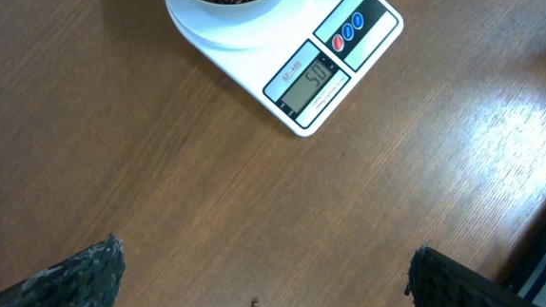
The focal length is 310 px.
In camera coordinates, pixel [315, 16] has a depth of 11.4 inches.
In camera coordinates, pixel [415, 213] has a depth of 11.6 inches.
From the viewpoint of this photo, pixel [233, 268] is 11.5 inches away.
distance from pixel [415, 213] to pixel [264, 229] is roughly 5.7 inches
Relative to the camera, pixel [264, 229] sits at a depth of 11.6 inches.
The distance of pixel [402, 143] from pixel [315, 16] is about 5.8 inches.
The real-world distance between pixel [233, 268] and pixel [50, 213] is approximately 7.4 inches.
